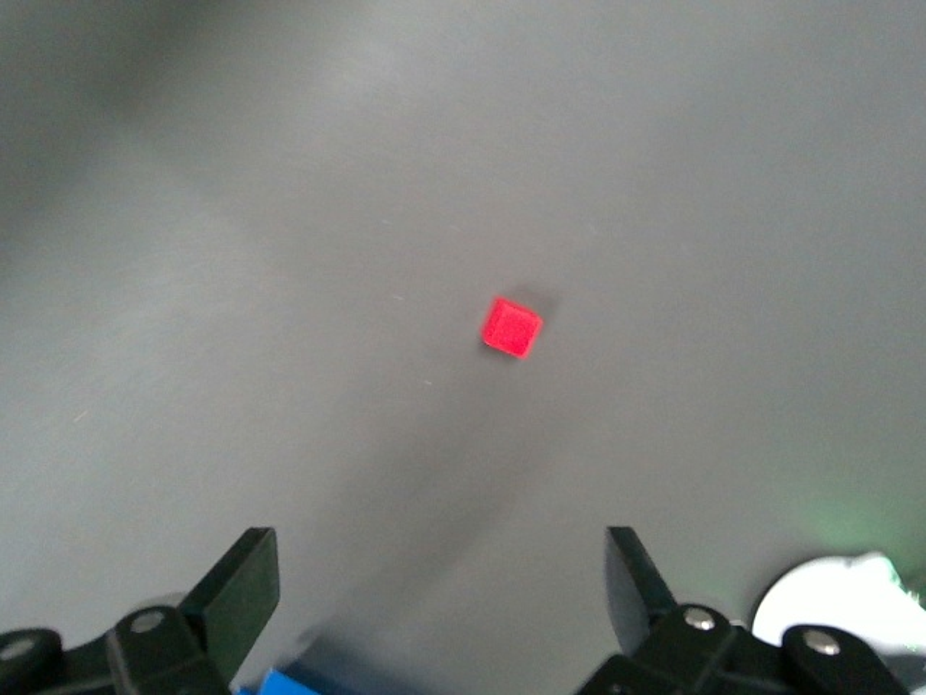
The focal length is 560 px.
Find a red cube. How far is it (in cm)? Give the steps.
Position in the image: (511, 326)
Opposite edges: (485, 317), (535, 339)
Size in the image = √((535 - 485)² + (339 - 317)²) = 55 px
True size ≈ 4.5 cm
Depth = focal length × true size / size in the image = 560 × 4.5 / 55 = 45.8 cm
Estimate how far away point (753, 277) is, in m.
0.49
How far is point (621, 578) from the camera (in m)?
0.13
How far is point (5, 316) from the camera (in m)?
0.43
